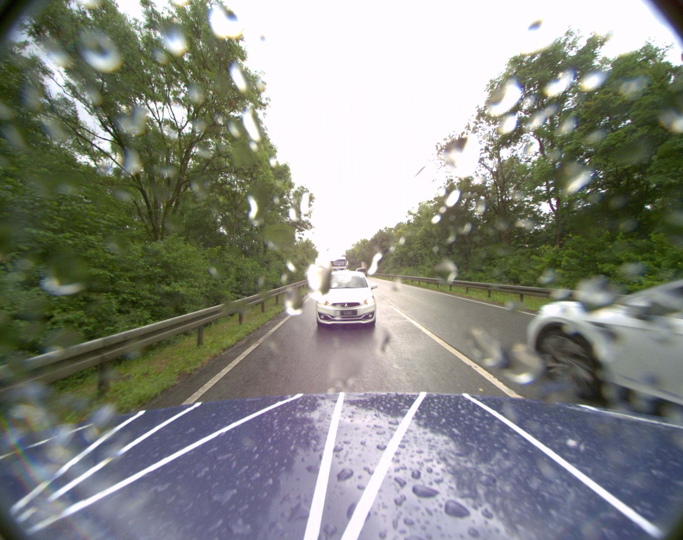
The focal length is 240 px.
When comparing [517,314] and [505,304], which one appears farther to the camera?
[505,304]

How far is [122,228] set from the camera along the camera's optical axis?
7198mm

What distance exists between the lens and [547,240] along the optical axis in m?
18.0

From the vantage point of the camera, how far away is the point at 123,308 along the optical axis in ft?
16.8

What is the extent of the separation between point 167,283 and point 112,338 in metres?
2.49

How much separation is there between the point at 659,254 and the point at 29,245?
1610 centimetres

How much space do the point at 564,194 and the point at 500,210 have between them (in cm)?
800

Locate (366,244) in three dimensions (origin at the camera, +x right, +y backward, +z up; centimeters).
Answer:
(637, -6376, 747)

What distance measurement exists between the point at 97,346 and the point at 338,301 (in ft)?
15.6

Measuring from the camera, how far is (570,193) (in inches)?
344

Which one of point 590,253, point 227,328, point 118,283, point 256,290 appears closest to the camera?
point 118,283

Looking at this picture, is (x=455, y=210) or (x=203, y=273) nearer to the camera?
(x=203, y=273)

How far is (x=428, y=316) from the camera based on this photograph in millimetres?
8285

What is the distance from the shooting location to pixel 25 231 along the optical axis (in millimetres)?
4486

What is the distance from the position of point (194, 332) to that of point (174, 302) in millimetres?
2369

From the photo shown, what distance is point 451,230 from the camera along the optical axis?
19.4 metres

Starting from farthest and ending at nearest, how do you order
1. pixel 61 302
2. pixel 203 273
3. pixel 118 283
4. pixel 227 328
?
pixel 203 273
pixel 227 328
pixel 118 283
pixel 61 302

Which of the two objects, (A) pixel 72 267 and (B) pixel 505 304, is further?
(B) pixel 505 304

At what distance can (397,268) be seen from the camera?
3951 cm

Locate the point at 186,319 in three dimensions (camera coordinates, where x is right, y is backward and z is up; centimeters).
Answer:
(-390, -597, -115)

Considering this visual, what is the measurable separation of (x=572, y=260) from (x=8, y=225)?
16120 mm

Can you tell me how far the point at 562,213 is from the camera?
930cm

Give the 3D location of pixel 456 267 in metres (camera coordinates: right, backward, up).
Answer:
(10.13, -21.36, 0.49)
